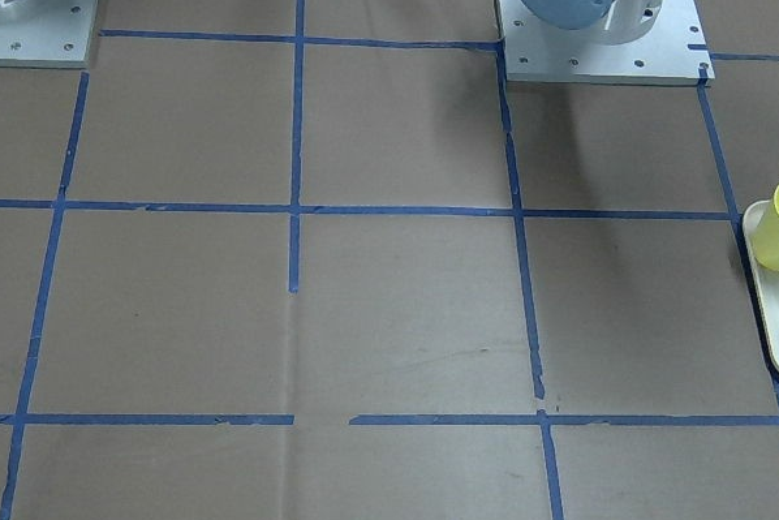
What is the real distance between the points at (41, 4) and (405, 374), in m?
0.632
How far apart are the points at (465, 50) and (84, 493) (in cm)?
66.2
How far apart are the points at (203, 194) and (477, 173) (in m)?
0.299
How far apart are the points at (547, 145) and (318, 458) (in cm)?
45.2
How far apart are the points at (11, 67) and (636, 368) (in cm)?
76.8
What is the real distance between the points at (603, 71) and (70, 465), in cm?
73.8
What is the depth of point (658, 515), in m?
0.824
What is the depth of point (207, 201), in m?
0.969
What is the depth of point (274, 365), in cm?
87.4
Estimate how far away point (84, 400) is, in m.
0.851
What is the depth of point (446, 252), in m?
0.949
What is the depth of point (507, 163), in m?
1.013
